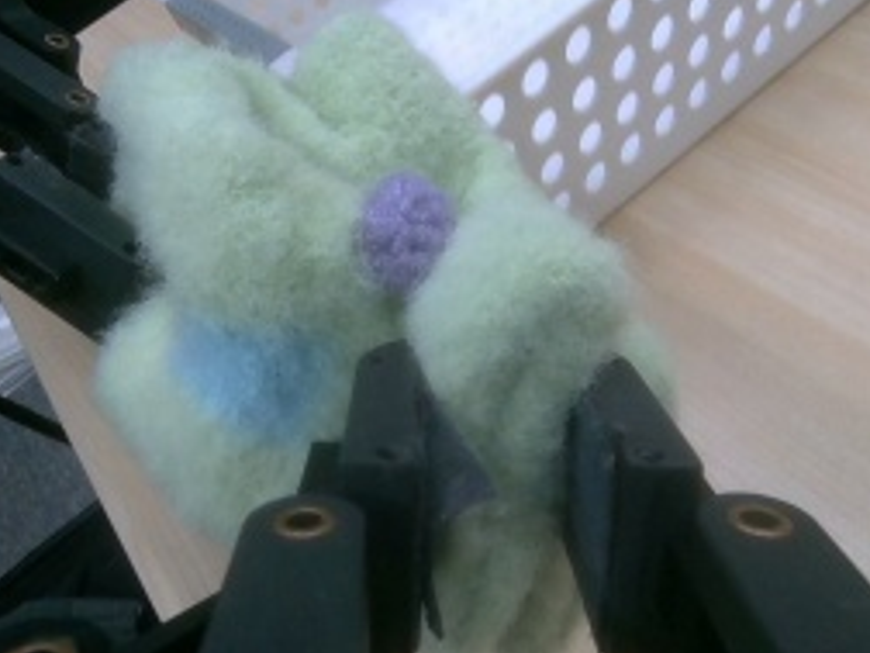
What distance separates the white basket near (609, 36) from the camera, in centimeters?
19 cm
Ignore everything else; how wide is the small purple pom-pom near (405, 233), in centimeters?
1 cm
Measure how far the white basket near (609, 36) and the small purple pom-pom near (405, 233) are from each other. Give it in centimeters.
13 cm
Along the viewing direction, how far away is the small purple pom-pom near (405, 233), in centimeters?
9 cm
